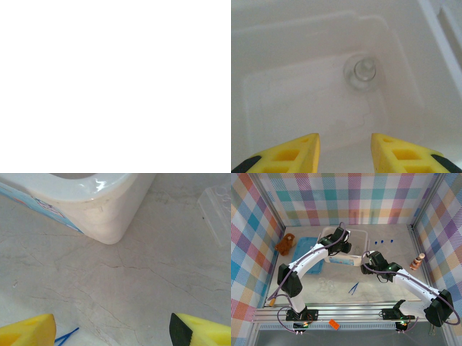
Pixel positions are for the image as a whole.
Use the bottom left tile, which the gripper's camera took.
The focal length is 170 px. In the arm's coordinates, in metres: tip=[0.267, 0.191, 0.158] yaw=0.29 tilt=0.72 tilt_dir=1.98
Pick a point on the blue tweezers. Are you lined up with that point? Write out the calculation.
Blue tweezers: pixel (65, 338)
Where the gripper would land if lowered straight down: (123, 310)
Error right in the image ≈ -0.081 m
Error up in the image ≈ -0.036 m
Image right, in the arm's axes = (cos(yaw), sin(yaw)) = (cos(0.29), sin(0.29)) = (0.958, 0.286)
Image up, in the arm's axes = (-sin(yaw), cos(yaw)) = (-0.286, 0.958)
Move = error right × image right + error up × image up = -0.081 × (0.958, 0.286) + (-0.036) × (-0.286, 0.958) = (-0.067, -0.058) m
Goal = tip + move = (0.267, 0.191) + (-0.067, -0.058) = (0.200, 0.133) m
Distance to move = √((-0.067)² + (-0.058)²) = 0.089 m
Lined up (within 0.02 m)? 0.089 ≥ 0.02, so no
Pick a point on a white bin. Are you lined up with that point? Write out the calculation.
White bin: pixel (108, 218)
Where the gripper would land if lowered straight down: (123, 310)
Error right in the image ≈ -0.006 m
Error up in the image ≈ 0.081 m
Image right, in the arm's axes = (cos(yaw), sin(yaw)) = (cos(0.29), sin(0.29)) = (0.958, 0.286)
Image up, in the arm's axes = (-sin(yaw), cos(yaw)) = (-0.286, 0.958)
Move = error right × image right + error up × image up = -0.006 × (0.958, 0.286) + 0.081 × (-0.286, 0.958) = (-0.029, 0.076) m
Goal = tip + move = (0.267, 0.191) + (-0.029, 0.076) = (0.238, 0.267) m
Distance to move = √((-0.029)² + 0.076²) = 0.081 m
Lined up (within 0.02 m)? 0.081 ≥ 0.02, so no
